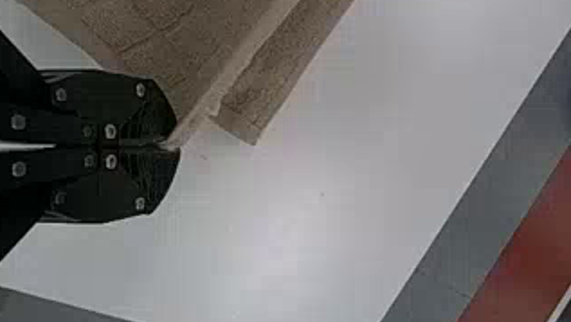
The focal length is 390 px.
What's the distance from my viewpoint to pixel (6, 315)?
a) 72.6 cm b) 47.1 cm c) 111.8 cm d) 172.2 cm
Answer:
c
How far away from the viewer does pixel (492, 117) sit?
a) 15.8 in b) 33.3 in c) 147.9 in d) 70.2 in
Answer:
a
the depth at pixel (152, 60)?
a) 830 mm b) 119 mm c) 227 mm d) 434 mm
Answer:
c
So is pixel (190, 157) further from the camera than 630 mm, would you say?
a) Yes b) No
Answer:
b
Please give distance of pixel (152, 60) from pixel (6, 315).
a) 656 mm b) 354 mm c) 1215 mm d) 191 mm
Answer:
c
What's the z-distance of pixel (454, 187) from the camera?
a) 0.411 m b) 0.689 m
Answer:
a
